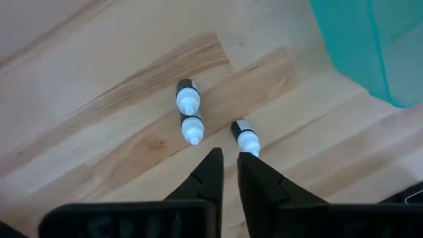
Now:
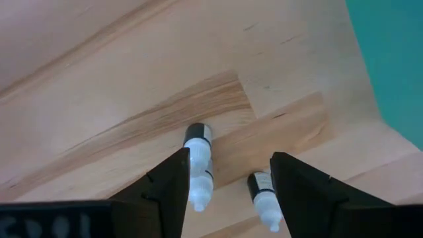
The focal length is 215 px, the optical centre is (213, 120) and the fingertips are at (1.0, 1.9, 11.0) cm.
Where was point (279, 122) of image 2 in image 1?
[253, 74]
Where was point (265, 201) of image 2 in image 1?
[246, 138]
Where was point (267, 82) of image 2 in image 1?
[240, 40]
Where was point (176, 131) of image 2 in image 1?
[167, 88]
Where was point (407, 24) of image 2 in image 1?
out of view
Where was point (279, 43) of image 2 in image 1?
[247, 6]
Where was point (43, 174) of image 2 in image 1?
[49, 139]
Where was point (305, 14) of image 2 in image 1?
out of view
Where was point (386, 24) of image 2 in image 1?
out of view
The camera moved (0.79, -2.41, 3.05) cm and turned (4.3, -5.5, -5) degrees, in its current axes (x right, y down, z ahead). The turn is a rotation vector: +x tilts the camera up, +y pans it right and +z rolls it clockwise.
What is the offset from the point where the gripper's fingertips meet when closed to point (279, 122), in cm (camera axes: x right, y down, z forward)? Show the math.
Same point in image 1: (253, 74)
Lens distortion: small
With the camera's turn undone = (253, 74) rotated by (-4.3, 5.5, 5) degrees = (277, 94)
Disparity in y = 94 - 122 = -28 px
Pixels from centre = 94 - 120 = -26 px
Depth = (focal length * move down - pixels from centre * move ahead) / disparity = (215 * (-2.41) - (-26) * 3.05) / (-28) = (-518.15 - (-79.3)) / (-28) = -438.85 / (-28) = 15.7 cm
Right of the camera = (x - centre x) * depth / focal length = (279 - 213) * 15.7 / 215 = 4.8 cm
Down from the camera = (y - centre y) * depth / focal length = (122 - 120) * 15.7 / 215 = 0.1 cm
Offset = (right, down, depth) - fingertips = (4.8, 0.1, 15.7) - (1.0, 1.9, 11.0) = (3.8, -1.8, 4.7) cm
If I closed now, would that point be between the fingertips? no
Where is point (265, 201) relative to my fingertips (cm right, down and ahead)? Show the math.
Same point in image 1: (246, 138)
Lens distortion: small
With the camera's turn undone = (246, 138) rotated by (-4.3, 5.5, 5) degrees = (265, 159)
Disparity in y = 159 - 201 = -42 px
Pixels from centre = 159 - 120 = 39 px
Depth = (focal length * move down - pixels from centre * move ahead) / disparity = (215 * (-2.41) - 39 * 3.05) / (-42) = (-518.15 - 118.95) / (-42) = -637.1 / (-42) = 15.2 cm
Right of the camera = (x - centre x) * depth / focal length = (265 - 213) * 15.2 / 215 = 3.7 cm
Down from the camera = (y - centre y) * depth / focal length = (201 - 120) * 15.2 / 215 = 5.7 cm
Offset = (right, down, depth) - fingertips = (3.7, 5.7, 15.2) - (1.0, 1.9, 11.0) = (2.7, 3.8, 4.2) cm
If I closed now, would that point be between the fingertips? no
